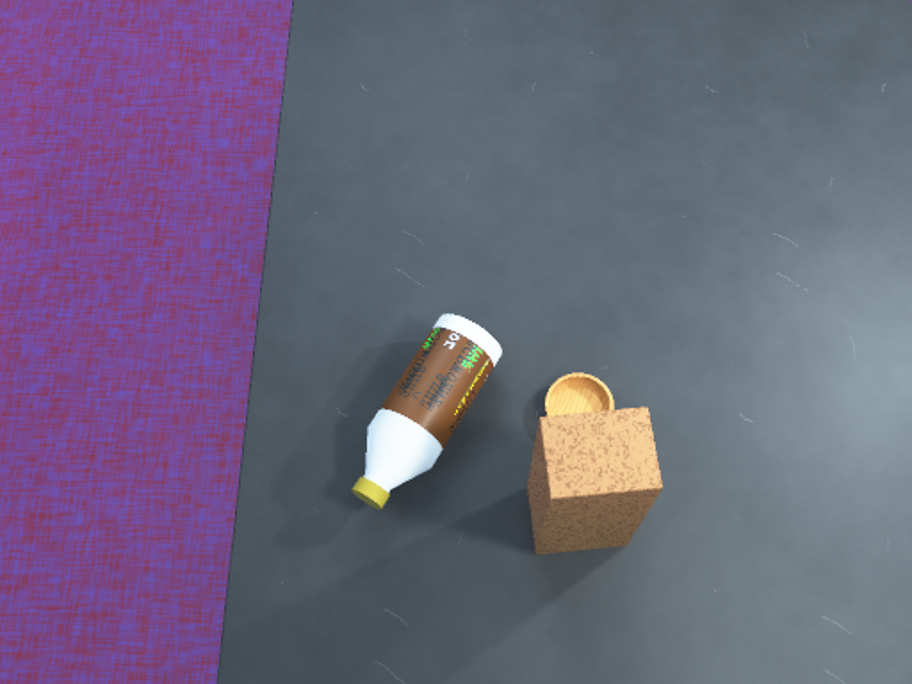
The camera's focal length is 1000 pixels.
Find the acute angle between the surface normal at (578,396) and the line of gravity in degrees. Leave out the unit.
2
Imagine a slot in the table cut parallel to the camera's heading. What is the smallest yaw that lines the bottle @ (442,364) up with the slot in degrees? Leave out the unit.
33
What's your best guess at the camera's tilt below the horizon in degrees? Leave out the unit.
66
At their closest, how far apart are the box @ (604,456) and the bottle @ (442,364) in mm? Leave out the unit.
76
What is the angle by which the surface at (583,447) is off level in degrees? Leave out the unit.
0
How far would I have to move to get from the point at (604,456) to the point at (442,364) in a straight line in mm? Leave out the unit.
206
